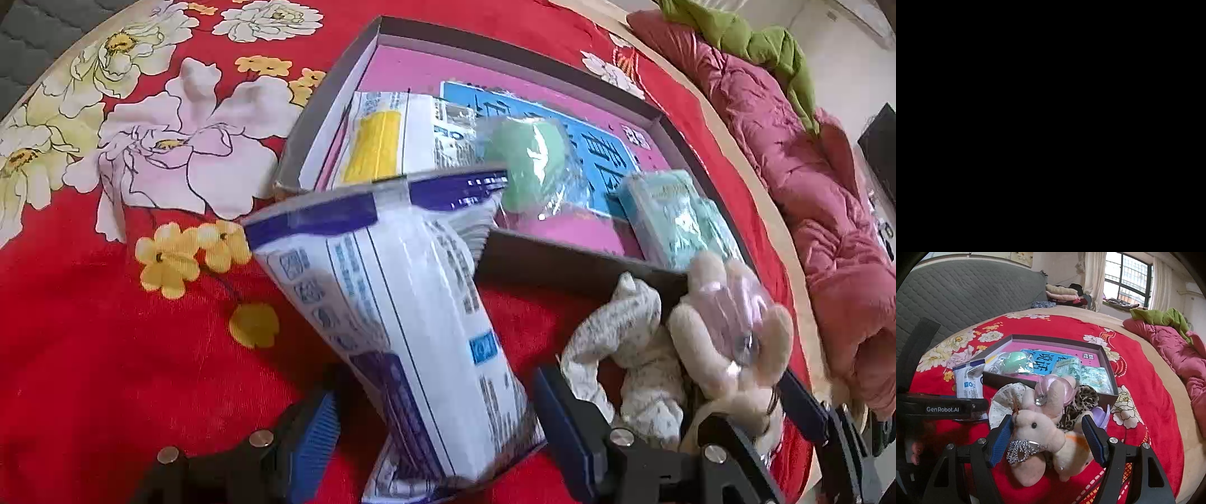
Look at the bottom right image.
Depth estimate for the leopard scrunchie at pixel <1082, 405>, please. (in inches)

5.7 inches

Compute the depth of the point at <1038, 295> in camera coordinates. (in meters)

1.262 meters

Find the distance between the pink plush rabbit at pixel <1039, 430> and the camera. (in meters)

0.095 meters

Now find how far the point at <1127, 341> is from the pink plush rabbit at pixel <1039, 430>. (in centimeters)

61.0 centimeters

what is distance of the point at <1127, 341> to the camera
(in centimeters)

47.7 centimeters

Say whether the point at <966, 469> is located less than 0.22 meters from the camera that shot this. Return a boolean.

true

